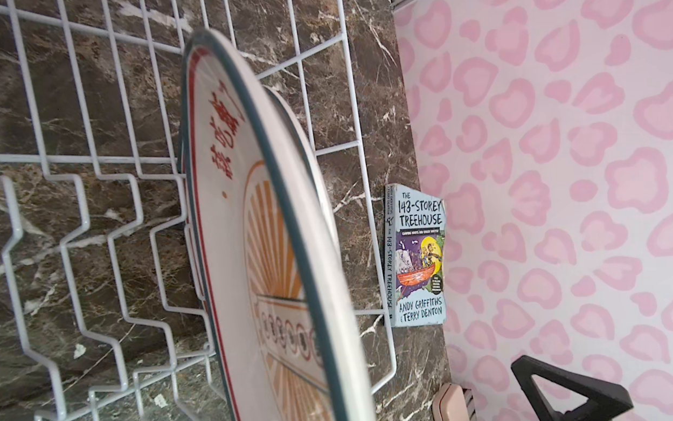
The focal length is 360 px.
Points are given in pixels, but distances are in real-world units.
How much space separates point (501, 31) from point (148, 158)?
1.826 ft

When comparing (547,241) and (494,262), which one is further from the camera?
(494,262)

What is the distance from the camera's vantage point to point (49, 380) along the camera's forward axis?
0.242 meters

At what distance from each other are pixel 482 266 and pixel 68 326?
0.612m

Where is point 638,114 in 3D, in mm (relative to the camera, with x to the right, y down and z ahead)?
(430, -127, 489)

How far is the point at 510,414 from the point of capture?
661 millimetres

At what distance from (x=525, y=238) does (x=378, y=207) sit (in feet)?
0.935

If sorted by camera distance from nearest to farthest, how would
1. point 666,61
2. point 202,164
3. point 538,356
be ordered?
point 202,164, point 666,61, point 538,356

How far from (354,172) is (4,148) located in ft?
1.113

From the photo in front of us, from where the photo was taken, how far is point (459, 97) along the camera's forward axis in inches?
25.55

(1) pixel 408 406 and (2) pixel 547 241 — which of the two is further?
(2) pixel 547 241

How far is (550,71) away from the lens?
553 millimetres

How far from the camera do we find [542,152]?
1.884 feet

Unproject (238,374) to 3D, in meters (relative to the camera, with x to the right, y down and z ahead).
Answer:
(-0.050, 0.079, 0.185)

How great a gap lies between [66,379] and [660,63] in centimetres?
71.5

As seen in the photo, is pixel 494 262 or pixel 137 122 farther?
pixel 494 262

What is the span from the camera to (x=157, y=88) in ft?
1.048

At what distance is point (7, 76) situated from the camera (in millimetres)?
254

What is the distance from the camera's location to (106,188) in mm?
284

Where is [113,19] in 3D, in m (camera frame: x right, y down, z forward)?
(-0.166, -0.133, 0.306)

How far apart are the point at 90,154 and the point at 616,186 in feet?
2.102

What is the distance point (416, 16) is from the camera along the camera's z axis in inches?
26.73

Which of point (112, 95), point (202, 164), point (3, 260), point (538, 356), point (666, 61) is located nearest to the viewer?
point (202, 164)
